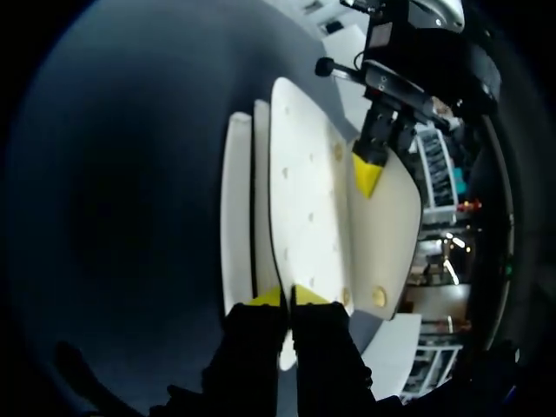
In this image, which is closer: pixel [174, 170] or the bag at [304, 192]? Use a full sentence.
Of pixel [174, 170] and the bag at [304, 192], the camera is closer to pixel [174, 170].
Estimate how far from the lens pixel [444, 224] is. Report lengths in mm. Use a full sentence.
Seen from the camera, pixel [444, 224] lies at a depth of 1764 millimetres.
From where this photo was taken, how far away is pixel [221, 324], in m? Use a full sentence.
Relative to the camera, pixel [221, 324] sits at a depth of 0.12 metres.
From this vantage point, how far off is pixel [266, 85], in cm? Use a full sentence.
Pixel [266, 85] has a depth from the camera of 18 centimetres.
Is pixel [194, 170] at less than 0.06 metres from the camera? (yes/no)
No
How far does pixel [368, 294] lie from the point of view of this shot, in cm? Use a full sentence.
Pixel [368, 294] lies at roughly 16 centimetres from the camera.
